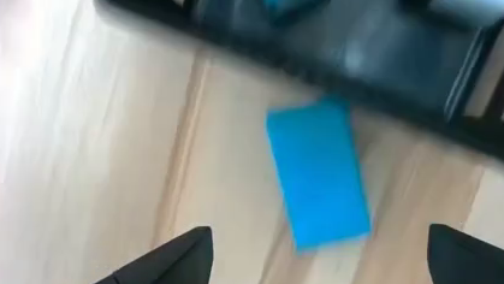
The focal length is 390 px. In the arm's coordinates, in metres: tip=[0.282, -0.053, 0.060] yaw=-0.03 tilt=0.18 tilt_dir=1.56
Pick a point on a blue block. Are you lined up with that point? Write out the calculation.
Blue block: pixel (316, 188)
Spot straight below the gripper: (310, 193)
Offset right in the picture: about 0.003 m
Offset up in the picture: about 0.002 m
Picture right, in the arm's axes = (cos(yaw), sin(yaw)) = (cos(-0.03), sin(-0.03)) = (1.000, -0.030)
Picture up, in the arm's axes = (-sin(yaw), cos(yaw)) = (0.030, 1.000)
Move = offset right * picture right + offset up * picture up = 0.003 * (1.000, -0.030) + 0.002 * (0.030, 1.000) = (0.003, 0.002) m
Goal = tip + move = (0.282, -0.053) + (0.003, 0.002) = (0.285, -0.051) m
Length of the move = sqrt(0.003^2 + 0.002^2) = 0.004 m
Lined up (within 0.02 m)? 0.004 < 0.02, so yes
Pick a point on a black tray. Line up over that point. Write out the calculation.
Black tray: pixel (499, 132)
Spot straight below the gripper: (310, 193)
Offset right in the picture: about 0.067 m
Offset up in the picture: about 0.028 m
Picture right, in the arm's axes = (cos(yaw), sin(yaw)) = (cos(-0.03), sin(-0.03)) = (1.000, -0.030)
Picture up, in the arm's axes = (-sin(yaw), cos(yaw)) = (0.030, 1.000)
Move = offset right * picture right + offset up * picture up = 0.067 * (1.000, -0.030) + 0.028 * (0.030, 1.000) = (0.068, 0.026) m
Goal = tip + move = (0.282, -0.053) + (0.068, 0.026) = (0.350, -0.027) m
Length of the move = sqrt(0.068^2 + 0.026^2) = 0.073 m
Already lined up (within 0.02 m)? 0.073 >= 0.02, so no
